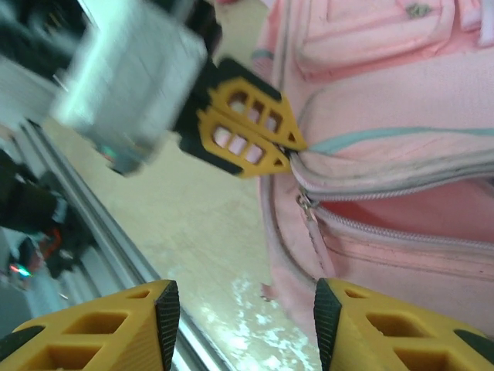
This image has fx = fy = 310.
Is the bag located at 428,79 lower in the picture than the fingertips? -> no
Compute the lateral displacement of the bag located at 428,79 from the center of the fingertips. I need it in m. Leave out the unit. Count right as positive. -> 0.113
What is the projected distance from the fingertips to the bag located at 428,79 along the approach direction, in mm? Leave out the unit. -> 132
